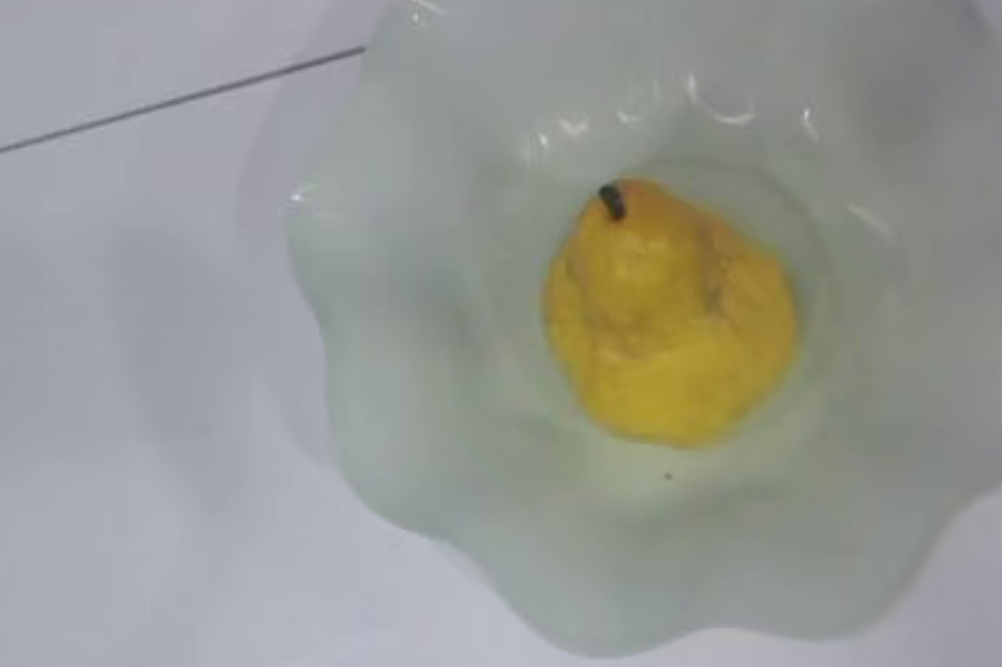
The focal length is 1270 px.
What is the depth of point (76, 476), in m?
0.394
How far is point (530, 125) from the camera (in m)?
0.392
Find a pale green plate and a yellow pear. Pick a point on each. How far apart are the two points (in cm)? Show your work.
Pale green plate: at (904, 489), depth ≈ 35.5 cm
Yellow pear: at (668, 328), depth ≈ 32.9 cm
Offset in the image plane ≈ 7.8 cm
Depth offset = 35.5 - 32.9 = 2.6 cm
Straight-line distance = sqrt(offset in the image plane^2 + depth offset^2) = sqrt(7.8^2 + 2.6^2) = 8.2 cm
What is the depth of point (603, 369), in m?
0.341
